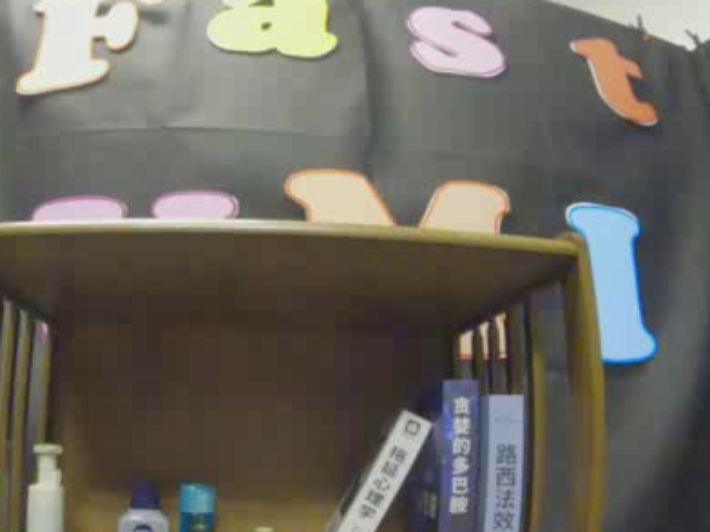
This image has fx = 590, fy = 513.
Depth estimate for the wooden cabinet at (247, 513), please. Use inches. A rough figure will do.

About 27 in

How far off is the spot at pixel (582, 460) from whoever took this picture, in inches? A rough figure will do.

About 17 in

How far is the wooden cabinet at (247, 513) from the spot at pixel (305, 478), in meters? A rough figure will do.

About 0.09 m

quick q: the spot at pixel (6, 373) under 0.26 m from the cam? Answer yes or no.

No

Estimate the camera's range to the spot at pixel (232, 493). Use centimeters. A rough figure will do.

About 68 cm

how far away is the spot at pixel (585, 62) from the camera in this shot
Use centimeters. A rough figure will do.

About 120 cm

